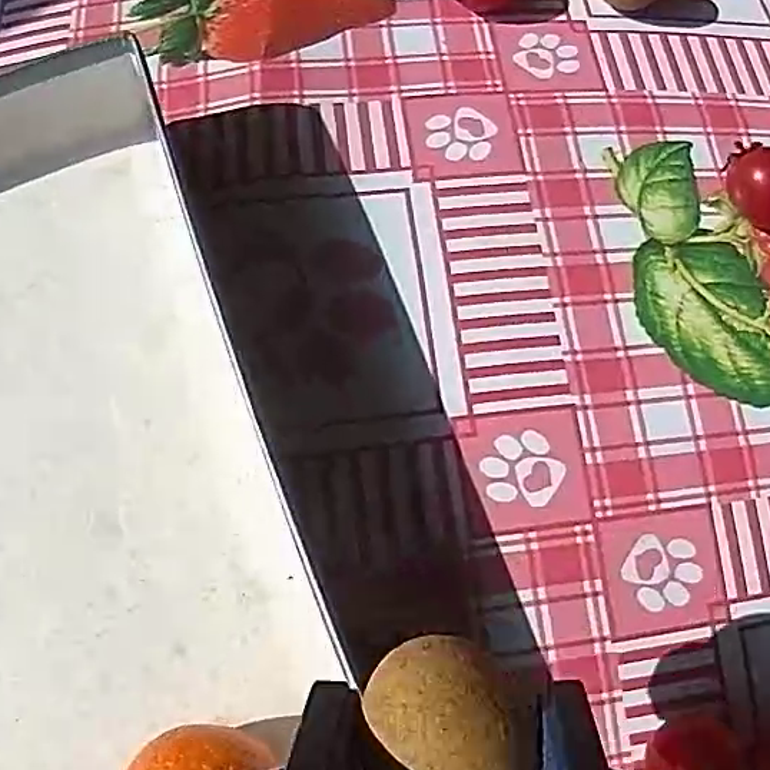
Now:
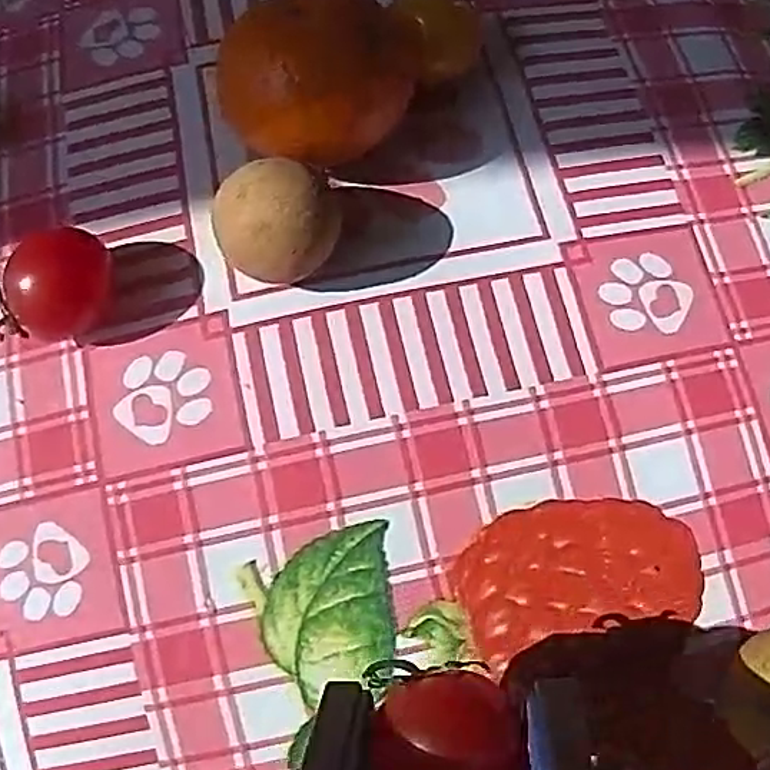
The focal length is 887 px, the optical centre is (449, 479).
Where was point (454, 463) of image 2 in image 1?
[728, 122]
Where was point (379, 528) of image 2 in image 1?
[687, 145]
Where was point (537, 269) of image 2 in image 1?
[769, 40]
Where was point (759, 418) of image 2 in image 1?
out of view
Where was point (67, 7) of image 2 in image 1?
out of view
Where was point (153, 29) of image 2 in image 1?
out of view
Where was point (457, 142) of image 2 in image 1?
out of view
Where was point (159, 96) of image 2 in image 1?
out of view
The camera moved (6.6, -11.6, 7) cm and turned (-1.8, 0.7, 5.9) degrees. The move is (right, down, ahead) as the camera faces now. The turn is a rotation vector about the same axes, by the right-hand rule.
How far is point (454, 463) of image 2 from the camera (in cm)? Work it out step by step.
Match in image 1: (728, 122)
Lens distortion: too large to triangulate
Depth: about 16.3 cm
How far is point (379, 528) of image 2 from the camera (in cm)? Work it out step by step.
Match in image 1: (687, 145)
Lens distortion: too large to triangulate
Depth: about 15.9 cm
